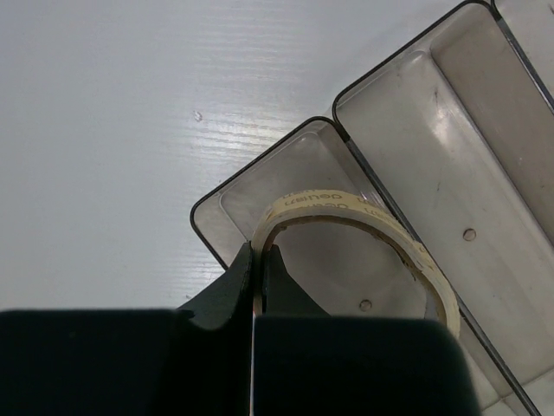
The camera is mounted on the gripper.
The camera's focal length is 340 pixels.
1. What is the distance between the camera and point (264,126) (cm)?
20.1
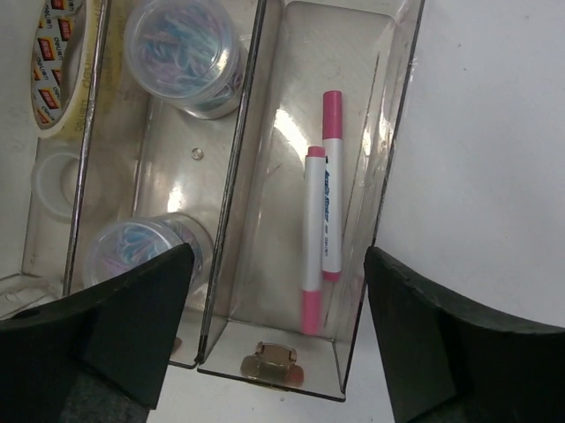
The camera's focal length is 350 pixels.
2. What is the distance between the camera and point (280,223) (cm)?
23.1
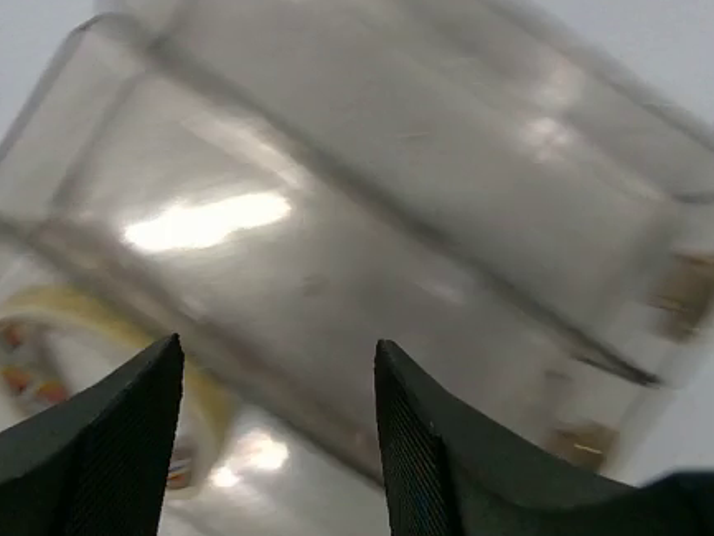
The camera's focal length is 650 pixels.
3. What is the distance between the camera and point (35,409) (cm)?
26.4
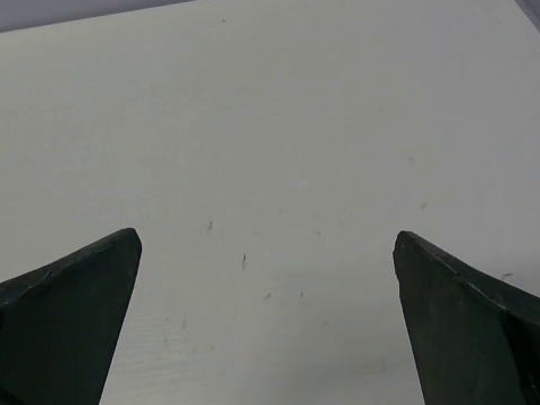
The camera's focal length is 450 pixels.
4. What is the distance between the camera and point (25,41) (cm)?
45.7
